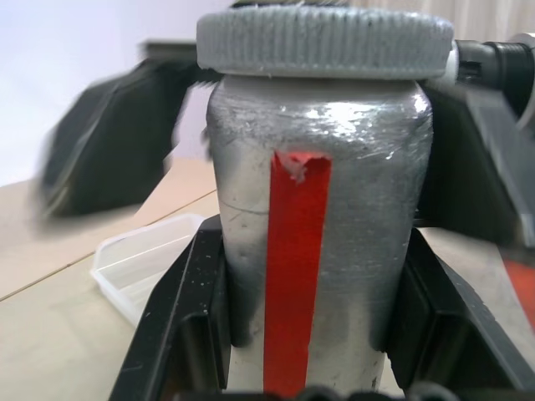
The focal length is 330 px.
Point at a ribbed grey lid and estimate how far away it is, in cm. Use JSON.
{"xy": [325, 43], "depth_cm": 5.2}
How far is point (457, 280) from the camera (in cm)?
6.4
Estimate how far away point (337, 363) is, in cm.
7.0
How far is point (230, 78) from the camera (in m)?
0.061
